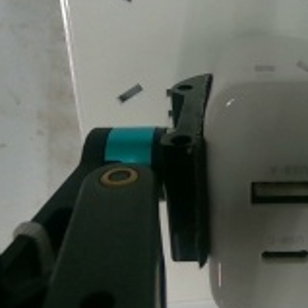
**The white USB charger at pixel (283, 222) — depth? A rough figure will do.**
about 72 mm

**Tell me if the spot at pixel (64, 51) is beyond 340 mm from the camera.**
no

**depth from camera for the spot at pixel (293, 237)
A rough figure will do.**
about 72 mm

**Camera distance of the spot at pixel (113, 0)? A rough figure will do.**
about 118 mm

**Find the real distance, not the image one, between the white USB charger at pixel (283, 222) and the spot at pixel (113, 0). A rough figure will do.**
about 78 mm

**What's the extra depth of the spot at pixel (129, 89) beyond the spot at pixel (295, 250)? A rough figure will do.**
about 53 mm

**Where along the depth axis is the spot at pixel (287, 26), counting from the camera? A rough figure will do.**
about 114 mm

